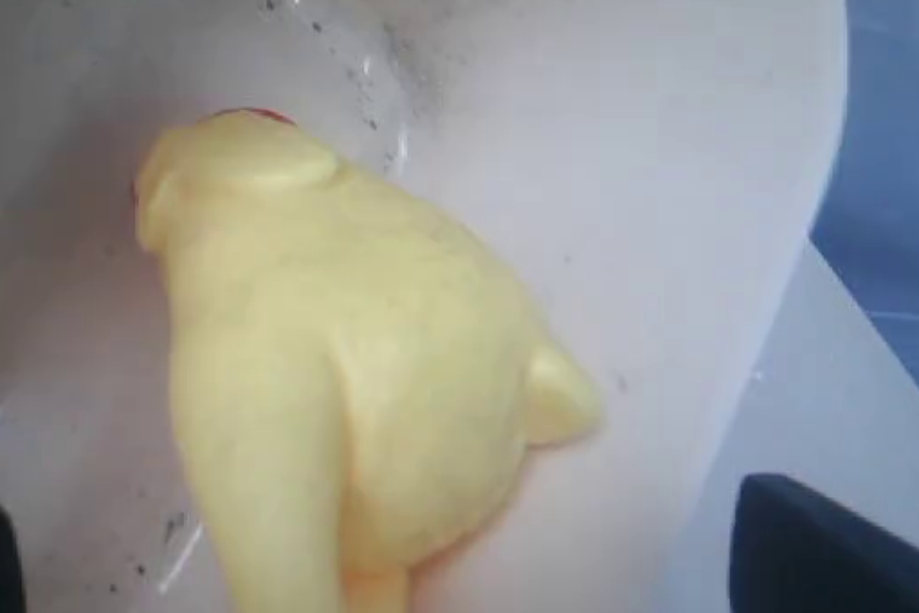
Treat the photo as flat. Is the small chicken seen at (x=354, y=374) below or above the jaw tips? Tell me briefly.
The small chicken seen at (x=354, y=374) appears above the jaw tips in the photo.
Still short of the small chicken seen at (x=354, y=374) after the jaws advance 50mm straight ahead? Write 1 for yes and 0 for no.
1
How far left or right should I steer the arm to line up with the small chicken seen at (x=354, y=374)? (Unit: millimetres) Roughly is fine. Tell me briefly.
4mm to the left or so.
